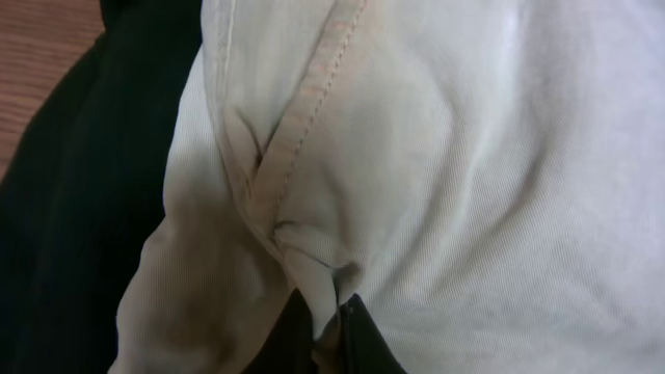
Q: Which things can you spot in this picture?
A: I can see a pale, ribbed cloth with a stitched seam, a dark cloth, a brown wood-look surface and the dark tips of a gripper.
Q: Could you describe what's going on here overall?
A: Seen close up, a gripper with dark tips is pinching a bunched part of some fabric. The cloth has creases running away from the pinched spot, and other material lies beside it on a surface with a wood-like grain.
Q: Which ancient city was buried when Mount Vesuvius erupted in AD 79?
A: Pompeii was buried by that eruption, as was nearby Herculaneum.
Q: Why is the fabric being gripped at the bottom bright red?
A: It isn't red; the gripped fabric is a pale off-white or cream colour.
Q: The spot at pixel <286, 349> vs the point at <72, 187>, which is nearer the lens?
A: The spot at pixel <286, 349>.
